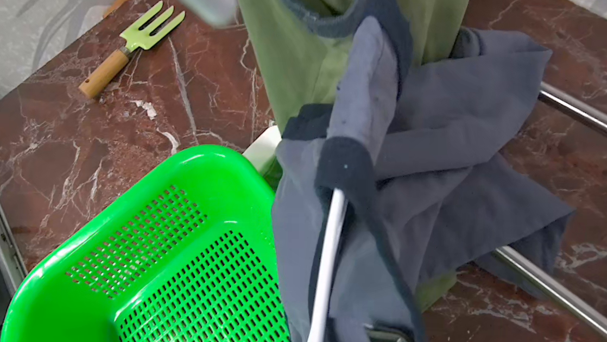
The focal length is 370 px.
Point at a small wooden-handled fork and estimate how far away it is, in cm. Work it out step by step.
Location: (139, 38)
Edges: (79, 89), (173, 7)
Size in the image = √((173 − 79)² + (89 − 7)²) = 125 px
Real size ≈ 18.8 cm
Depth = focal length × real size ÷ size in the image = 370 × 18.8 ÷ 125 = 55.6 cm
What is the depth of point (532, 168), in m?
0.380
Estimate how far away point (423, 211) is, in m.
0.300
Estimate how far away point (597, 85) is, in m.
0.399
